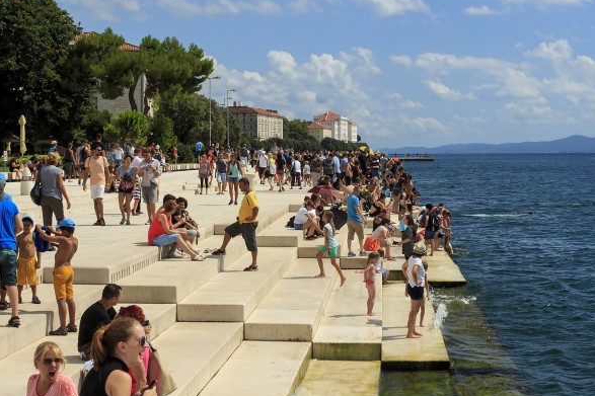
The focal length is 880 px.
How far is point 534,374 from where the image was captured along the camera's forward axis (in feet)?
47.3

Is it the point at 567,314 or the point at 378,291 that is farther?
the point at 567,314

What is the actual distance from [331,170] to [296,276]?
68.3ft

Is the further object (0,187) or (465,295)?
(465,295)

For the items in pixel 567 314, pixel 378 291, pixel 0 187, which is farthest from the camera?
pixel 567 314

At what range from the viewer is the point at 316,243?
20.0m

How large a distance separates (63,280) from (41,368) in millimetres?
3252

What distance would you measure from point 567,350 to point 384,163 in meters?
44.1

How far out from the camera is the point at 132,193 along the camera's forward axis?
20748mm

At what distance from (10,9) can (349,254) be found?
39.0 meters

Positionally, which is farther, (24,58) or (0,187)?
(24,58)

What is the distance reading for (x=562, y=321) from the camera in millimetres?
19167

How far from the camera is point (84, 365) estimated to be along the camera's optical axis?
23.2ft

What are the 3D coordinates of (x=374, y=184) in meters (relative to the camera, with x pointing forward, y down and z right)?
(34.75, -0.53, 3.07)

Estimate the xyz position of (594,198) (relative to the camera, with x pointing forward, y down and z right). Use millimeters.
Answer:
(67261, 22, 23116)

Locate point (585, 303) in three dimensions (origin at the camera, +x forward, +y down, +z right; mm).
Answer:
(21521, 2596, 7103)

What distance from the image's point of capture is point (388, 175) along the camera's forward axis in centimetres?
4110

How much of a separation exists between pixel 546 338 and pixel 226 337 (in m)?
8.54

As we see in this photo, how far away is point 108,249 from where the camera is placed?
47.4ft

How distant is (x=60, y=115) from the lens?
178ft

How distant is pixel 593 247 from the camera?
110ft

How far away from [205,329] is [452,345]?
5925 mm

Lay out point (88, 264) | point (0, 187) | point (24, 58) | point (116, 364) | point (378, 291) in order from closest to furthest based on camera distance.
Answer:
point (116, 364) < point (0, 187) < point (88, 264) < point (378, 291) < point (24, 58)
